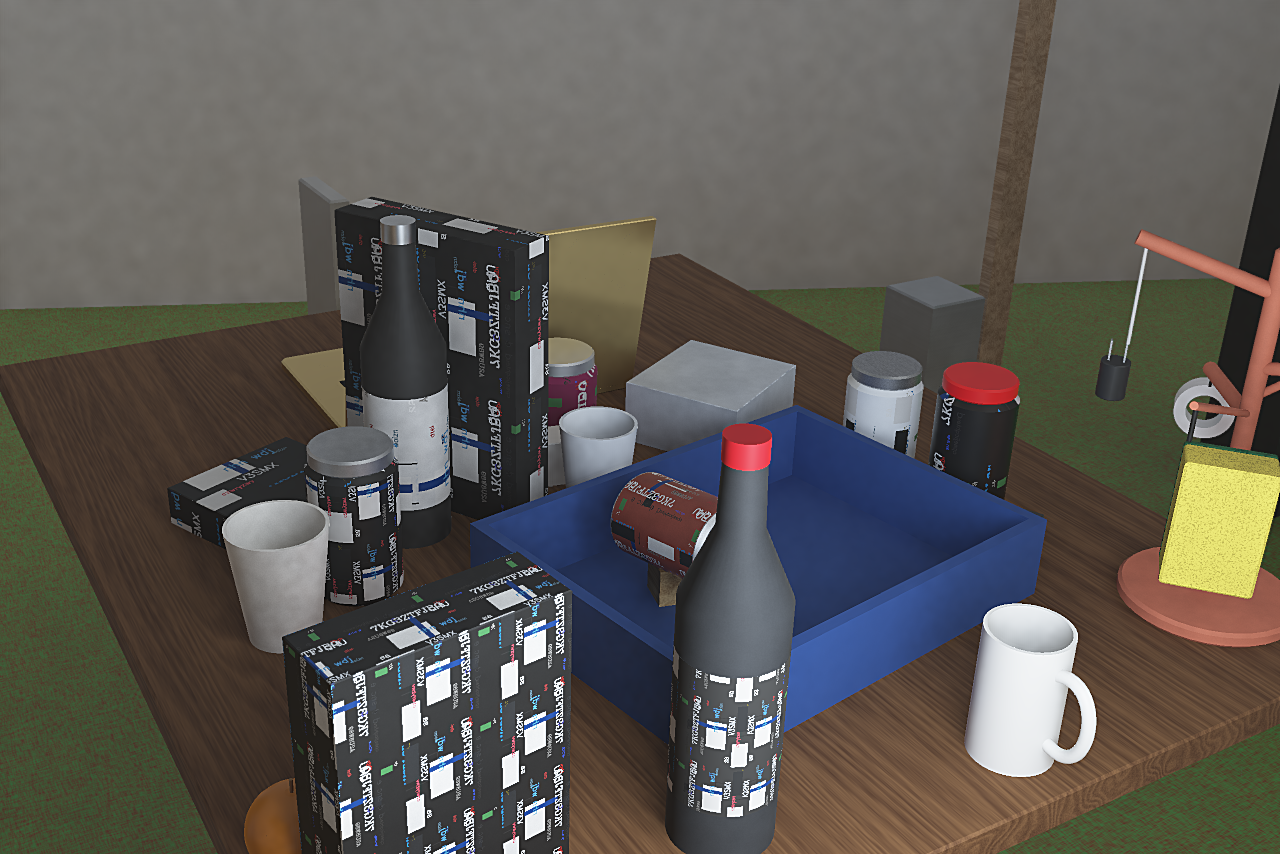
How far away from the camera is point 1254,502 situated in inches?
40.08

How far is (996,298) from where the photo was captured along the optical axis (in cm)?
318.1

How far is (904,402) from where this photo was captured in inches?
55.35

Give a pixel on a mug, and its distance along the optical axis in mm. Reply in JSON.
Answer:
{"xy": [1025, 692], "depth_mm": 1019}

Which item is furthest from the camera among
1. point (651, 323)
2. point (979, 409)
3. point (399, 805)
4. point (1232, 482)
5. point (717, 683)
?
point (651, 323)

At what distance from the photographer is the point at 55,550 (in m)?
2.643

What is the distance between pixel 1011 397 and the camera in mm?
1321

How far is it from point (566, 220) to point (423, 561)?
2642 millimetres

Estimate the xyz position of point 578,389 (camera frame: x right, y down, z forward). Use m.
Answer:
(-0.062, -0.038, 1.453)

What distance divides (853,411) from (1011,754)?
1.521 feet

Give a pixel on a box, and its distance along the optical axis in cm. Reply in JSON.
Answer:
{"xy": [480, 334], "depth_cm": 128.3}

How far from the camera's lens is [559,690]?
89.5 cm

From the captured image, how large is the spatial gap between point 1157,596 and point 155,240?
3046 mm

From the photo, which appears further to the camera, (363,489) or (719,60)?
(719,60)

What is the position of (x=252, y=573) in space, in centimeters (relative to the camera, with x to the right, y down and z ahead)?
(-30.3, 11.4, 112.1)

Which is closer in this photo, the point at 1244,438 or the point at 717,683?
the point at 717,683

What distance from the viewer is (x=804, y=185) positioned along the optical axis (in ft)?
12.847

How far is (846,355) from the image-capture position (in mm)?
1771

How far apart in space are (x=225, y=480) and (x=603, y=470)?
0.357 meters
